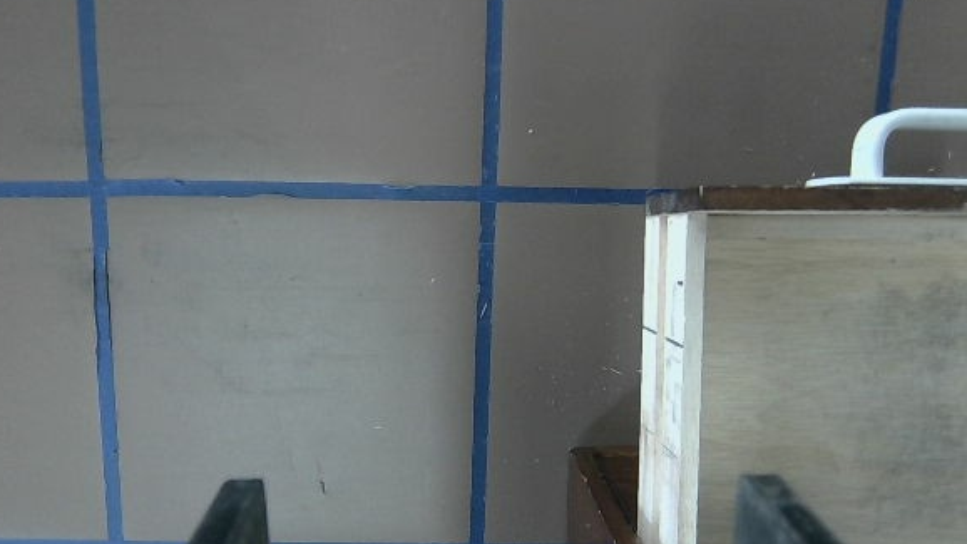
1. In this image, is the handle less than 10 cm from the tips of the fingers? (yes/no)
No.
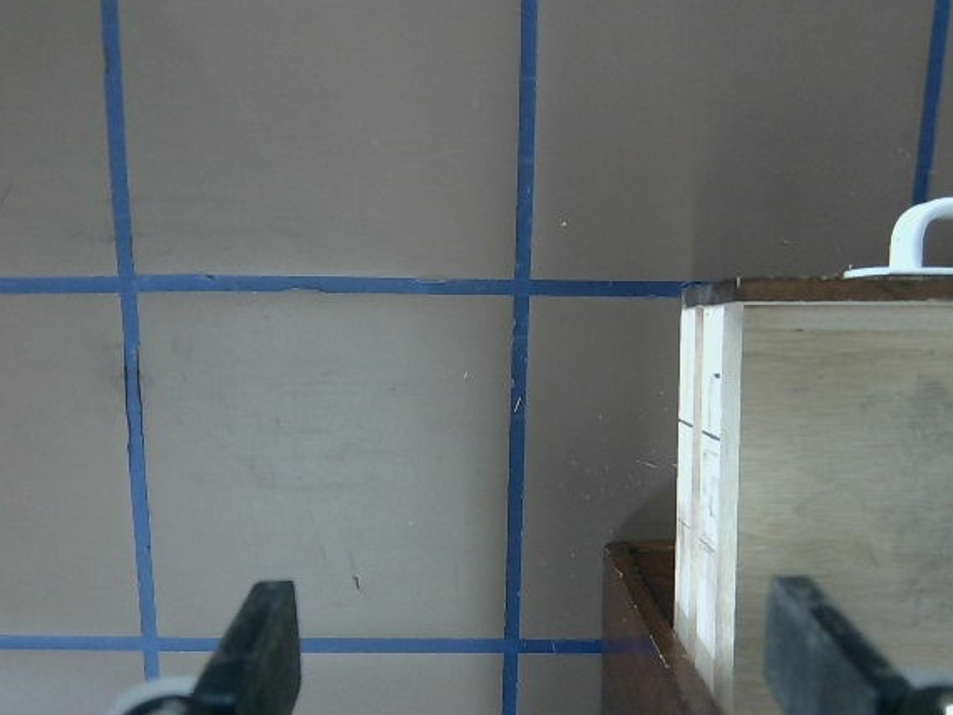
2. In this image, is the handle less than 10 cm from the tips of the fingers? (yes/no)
No.
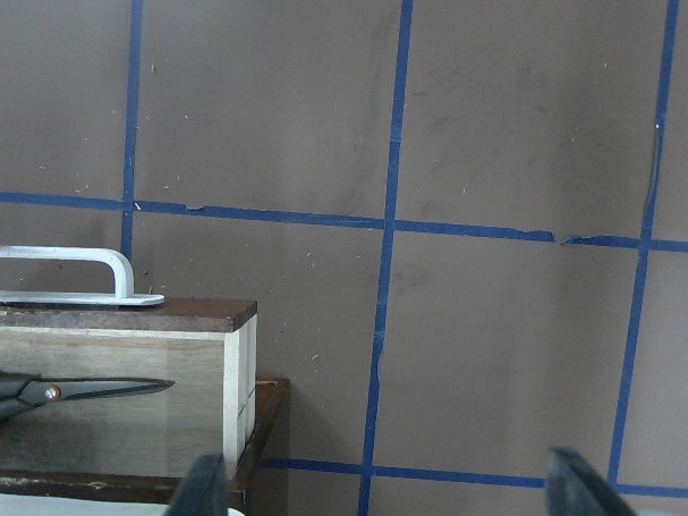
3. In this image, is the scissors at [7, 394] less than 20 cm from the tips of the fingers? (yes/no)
No.
